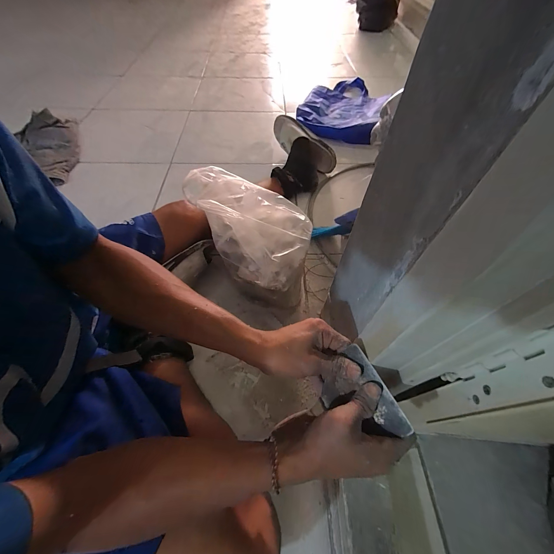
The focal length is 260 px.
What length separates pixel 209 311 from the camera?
290 millimetres

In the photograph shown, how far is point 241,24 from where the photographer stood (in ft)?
6.884

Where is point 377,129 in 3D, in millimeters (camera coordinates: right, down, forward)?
(295, -434, 775)

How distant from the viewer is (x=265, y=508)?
296 mm

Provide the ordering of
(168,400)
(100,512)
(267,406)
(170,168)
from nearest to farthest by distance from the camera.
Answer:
(100,512)
(168,400)
(267,406)
(170,168)

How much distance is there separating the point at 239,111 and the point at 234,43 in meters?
1.076

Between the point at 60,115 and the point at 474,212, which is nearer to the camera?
the point at 474,212

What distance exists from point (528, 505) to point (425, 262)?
19.43 inches

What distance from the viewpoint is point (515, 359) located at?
22.0 cm

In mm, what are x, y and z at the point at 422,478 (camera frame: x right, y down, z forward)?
(223, 310, 392)

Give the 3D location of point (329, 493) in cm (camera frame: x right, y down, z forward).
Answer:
(7.6, 31.8, 37.0)

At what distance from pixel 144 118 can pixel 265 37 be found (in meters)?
1.515

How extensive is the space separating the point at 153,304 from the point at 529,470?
2.036 feet

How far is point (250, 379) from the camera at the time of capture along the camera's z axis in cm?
46.0

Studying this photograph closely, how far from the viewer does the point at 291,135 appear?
80.2cm

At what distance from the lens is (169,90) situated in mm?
1305

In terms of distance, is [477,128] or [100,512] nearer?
[477,128]

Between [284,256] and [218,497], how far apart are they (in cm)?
34.3

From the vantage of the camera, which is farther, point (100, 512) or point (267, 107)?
point (267, 107)

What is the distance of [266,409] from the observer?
1.413ft

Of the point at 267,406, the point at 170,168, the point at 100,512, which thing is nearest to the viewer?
the point at 100,512

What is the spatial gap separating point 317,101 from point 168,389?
1.252 m

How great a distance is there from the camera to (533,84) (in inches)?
4.33
